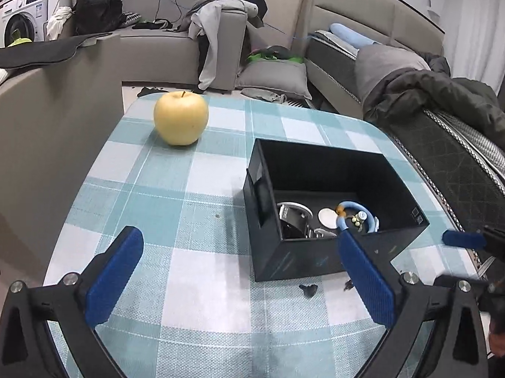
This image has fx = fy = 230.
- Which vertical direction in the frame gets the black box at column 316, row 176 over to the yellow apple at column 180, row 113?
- up
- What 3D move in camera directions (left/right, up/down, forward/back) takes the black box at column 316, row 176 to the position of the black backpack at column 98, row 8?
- left 961 millimeters, up 988 millimeters, forward 683 millimeters
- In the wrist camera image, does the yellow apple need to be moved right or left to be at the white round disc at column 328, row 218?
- right
